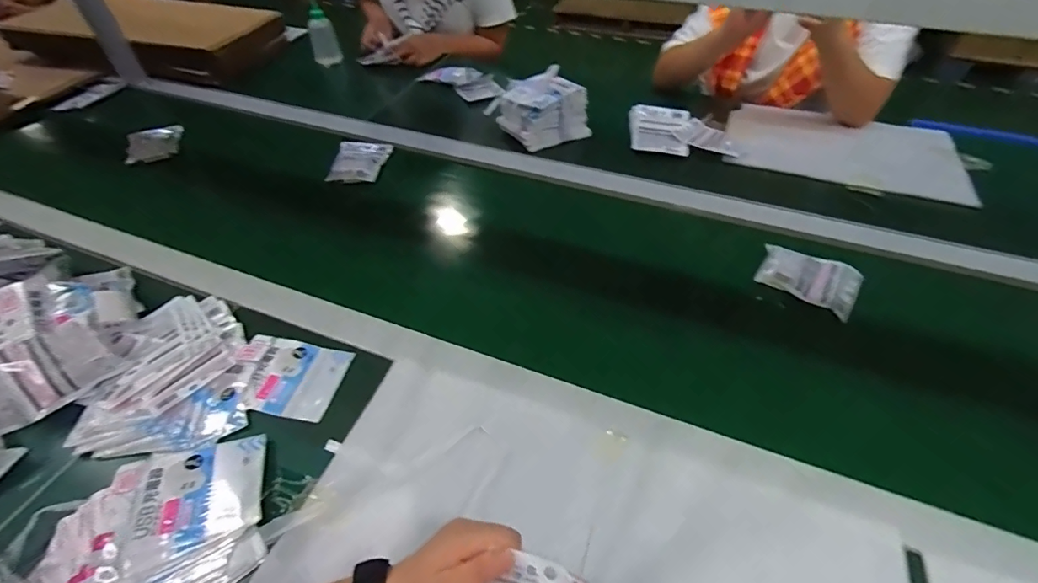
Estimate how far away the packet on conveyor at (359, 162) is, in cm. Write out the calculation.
Opposite edges: (325, 180), (393, 147)
Physical size ≈ 14.6 cm
Size in the image = √((393 - 325)² + (180 - 147)²) = 76 px
Focal length ≈ 470 px
Depth = focal length · physical size / size in the image = 470 · 14.6 / 76 = 90.3 cm
